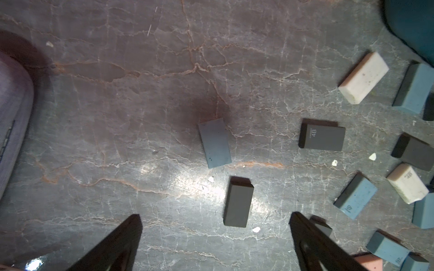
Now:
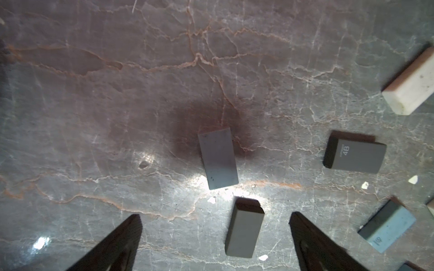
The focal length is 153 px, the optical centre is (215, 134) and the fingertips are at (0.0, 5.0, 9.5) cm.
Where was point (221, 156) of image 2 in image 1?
[217, 140]
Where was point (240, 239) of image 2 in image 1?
[235, 210]
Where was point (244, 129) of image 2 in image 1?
[234, 119]
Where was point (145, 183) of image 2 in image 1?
[156, 167]
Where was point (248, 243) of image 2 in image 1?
[241, 214]
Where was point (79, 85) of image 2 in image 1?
[106, 90]
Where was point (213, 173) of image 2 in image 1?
[211, 154]
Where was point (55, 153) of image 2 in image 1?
[85, 144]
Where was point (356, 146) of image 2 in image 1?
[321, 129]
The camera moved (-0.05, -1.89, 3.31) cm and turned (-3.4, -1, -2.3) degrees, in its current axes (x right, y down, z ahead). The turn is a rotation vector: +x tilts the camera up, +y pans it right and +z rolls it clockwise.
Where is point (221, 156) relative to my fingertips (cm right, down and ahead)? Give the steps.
Match in image 1: (217, 140)
Lens distortion: small
Corrected for the turn = (217, 140) rotated by (3.4, 1, 2.3) degrees = (220, 131)
Shift in y = 131 - 156 = -25 px
Pixels from centre = 131 - 134 = -3 px
Depth = (focal length * move down - pixels from centre * move ahead) / shift = (153 * (-1.89) - (-3) * 3.31) / (-25) = (-289.17 - (-9.93)) / (-25) = -279.24 / (-25) = 11.2 cm
Right of the camera = (x - centre x) * depth / focal length = (221 - 215) * 11.2 / 153 = 0.4 cm
Down from the camera = (y - centre y) * depth / focal length = (156 - 134) * 11.2 / 153 = 1.6 cm
From the fingertips = (right, down, depth) - fingertips = (0.4, 1.6, 11.2) - (0.0, 5.0, 9.5) = (0.4, -3.4, 1.7) cm
Would the fingertips close on that exact spot? no
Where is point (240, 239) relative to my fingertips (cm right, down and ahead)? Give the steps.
Match in image 1: (235, 210)
Lens distortion: small
Corrected for the turn = (235, 210) rotated by (3.4, 1, 2.3) degrees = (234, 200)
Shift in y = 200 - 239 = -39 px
Pixels from centre = 200 - 134 = 66 px
Depth = (focal length * move down - pixels from centre * move ahead) / shift = (153 * (-1.89) - 66 * 3.31) / (-39) = (-289.17 - 218.46) / (-39) = -507.63 / (-39) = 13.0 cm
Right of the camera ≈ 2.1 cm
Down from the camera ≈ 8.4 cm
From the fingertips = (right, down, depth) - fingertips = (2.1, 8.4, 13.0) - (0.0, 5.0, 9.5) = (2.1, 3.4, 3.5) cm
Would the fingertips close on that exact spot? no
